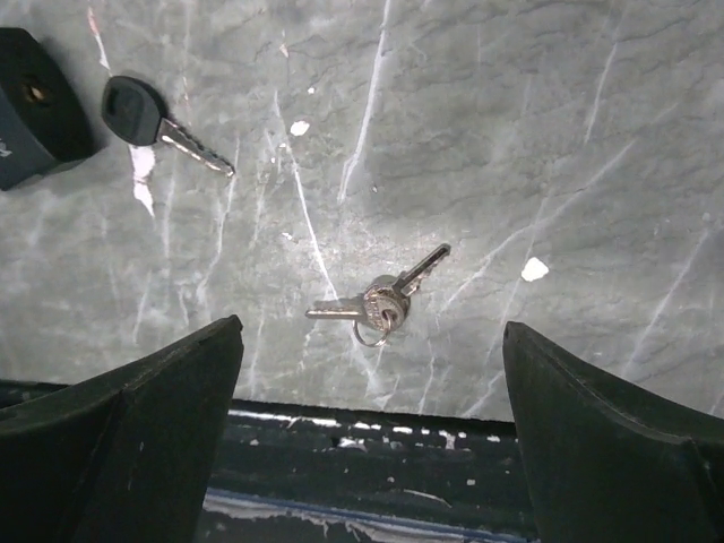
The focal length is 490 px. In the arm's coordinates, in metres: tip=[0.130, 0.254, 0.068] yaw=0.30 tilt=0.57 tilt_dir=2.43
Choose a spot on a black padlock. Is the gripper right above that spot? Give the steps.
Black padlock: at (11, 118)
Where the gripper would land: (421, 262)
Gap right in the picture ≈ -0.162 m
Gap up in the picture ≈ 0.055 m
Picture right, in the arm's axes = (cos(yaw), sin(yaw)) = (cos(0.30), sin(0.30)) = (0.955, 0.296)
Picture up, in the arm's axes = (-sin(yaw), cos(yaw)) = (-0.296, 0.955)
Move = gap right * picture right + gap up * picture up = -0.162 * (0.955, 0.296) + 0.055 * (-0.296, 0.955) = (-0.171, 0.005) m
Goal = tip + move = (0.130, 0.254) + (-0.171, 0.005) = (-0.041, 0.259) m
Distance to move = sqrt((-0.171)^2 + 0.005^2) = 0.171 m
Lined up (within 0.02 m)? 0.171 >= 0.02, so no
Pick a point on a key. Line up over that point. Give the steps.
Key: at (138, 121)
Where the gripper would land: (421, 262)
Gap right in the picture ≈ -0.123 m
Gap up in the picture ≈ 0.053 m
Picture right, in the arm's axes = (cos(yaw), sin(yaw)) = (cos(0.30), sin(0.30)) = (0.955, 0.296)
Picture up, in the arm's axes = (-sin(yaw), cos(yaw)) = (-0.296, 0.955)
Move = gap right * picture right + gap up * picture up = -0.123 * (0.955, 0.296) + 0.053 * (-0.296, 0.955) = (-0.133, 0.014) m
Goal = tip + move = (0.130, 0.254) + (-0.133, 0.014) = (-0.003, 0.268) m
Distance to move = sqrt((-0.133)^2 + 0.014^2) = 0.134 m
Lined up before moving (within 0.02 m)? 0.134 >= 0.02, so no
